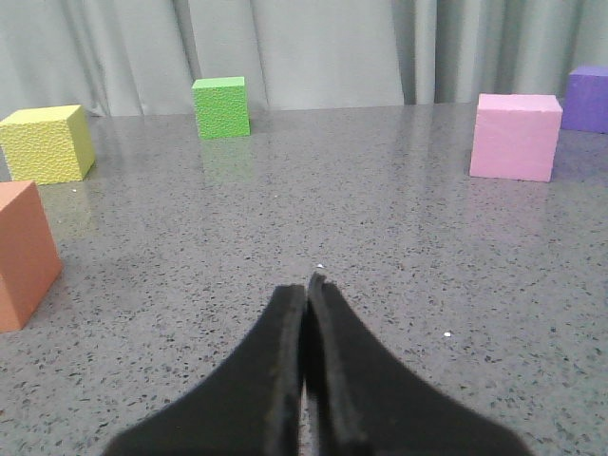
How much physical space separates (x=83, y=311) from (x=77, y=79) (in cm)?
52.2

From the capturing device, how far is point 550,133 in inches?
14.65

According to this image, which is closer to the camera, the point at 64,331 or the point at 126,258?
the point at 64,331

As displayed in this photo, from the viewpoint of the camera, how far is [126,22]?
24.95 inches

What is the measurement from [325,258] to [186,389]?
122 millimetres

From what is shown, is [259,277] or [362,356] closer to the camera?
[362,356]

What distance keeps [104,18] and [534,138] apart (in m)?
0.577

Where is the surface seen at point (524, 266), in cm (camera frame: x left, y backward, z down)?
(-13.0, -27.8, 3.5)

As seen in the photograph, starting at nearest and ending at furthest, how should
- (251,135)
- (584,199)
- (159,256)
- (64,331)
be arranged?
(64,331) < (159,256) < (584,199) < (251,135)

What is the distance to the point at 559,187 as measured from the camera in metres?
0.378

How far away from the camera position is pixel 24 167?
432 millimetres

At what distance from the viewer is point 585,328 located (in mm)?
226

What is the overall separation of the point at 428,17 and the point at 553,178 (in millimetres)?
328

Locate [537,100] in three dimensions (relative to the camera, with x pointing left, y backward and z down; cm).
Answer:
(-19.9, -40.1, -9.1)

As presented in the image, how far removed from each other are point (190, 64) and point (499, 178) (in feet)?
1.525

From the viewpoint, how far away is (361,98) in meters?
0.672

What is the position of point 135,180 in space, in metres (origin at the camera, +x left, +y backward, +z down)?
(0.161, -0.444, -0.025)

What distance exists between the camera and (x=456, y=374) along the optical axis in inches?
8.02

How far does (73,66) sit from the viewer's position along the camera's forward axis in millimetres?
669

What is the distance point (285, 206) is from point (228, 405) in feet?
1.015

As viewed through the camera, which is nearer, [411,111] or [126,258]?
[126,258]

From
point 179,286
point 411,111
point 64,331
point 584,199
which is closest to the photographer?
point 64,331

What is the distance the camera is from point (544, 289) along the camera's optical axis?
0.256 m
